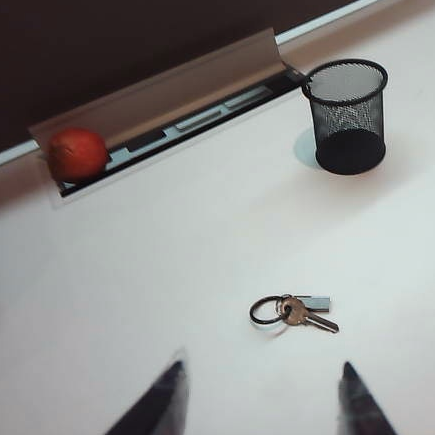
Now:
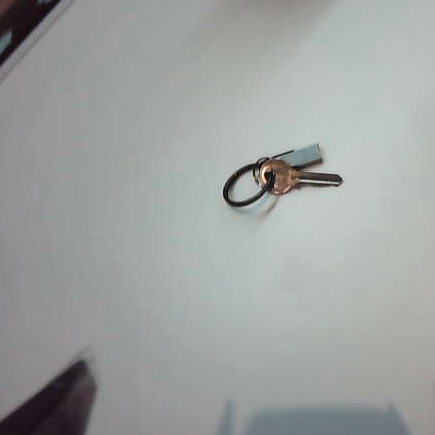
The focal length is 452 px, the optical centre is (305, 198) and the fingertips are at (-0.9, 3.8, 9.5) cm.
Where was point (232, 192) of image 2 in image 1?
[256, 311]
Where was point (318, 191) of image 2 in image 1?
[319, 332]
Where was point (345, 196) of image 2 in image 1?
[337, 341]
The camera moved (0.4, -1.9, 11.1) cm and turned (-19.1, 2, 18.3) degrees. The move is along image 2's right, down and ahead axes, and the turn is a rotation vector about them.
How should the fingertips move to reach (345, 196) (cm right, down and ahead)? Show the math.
Same point in image 1: (337, 341)
Lens distortion: small
With the camera's turn undone = (337, 341) rotated by (19.1, -2, -18.3) degrees = (338, 174)
Shift in y = 174 - 196 = -22 px
Pixels from centre = 174 - 198 = -24 px
Depth = (focal length * move down - pixels from centre * move ahead) / shift = (452 * (-1.9) - (-24) * 11.1) / (-22) = (-858.8 - (-266.4)) / (-22) = -592.4 / (-22) = 26.9 cm
Right of the camera = (x - centre x) * depth / focal length = (345 - 305) * 26.9 / 452 = 2.4 cm
Down from the camera = (y - centre y) * depth / focal length = (196 - 198) * 26.9 / 452 = -0.1 cm
From the fingertips = (right, down, depth) - fingertips = (2.4, -0.1, 26.9) - (-0.9, 3.8, 9.5) = (3.3, -3.9, 17.4) cm
Would closing now pinch that exact spot? no
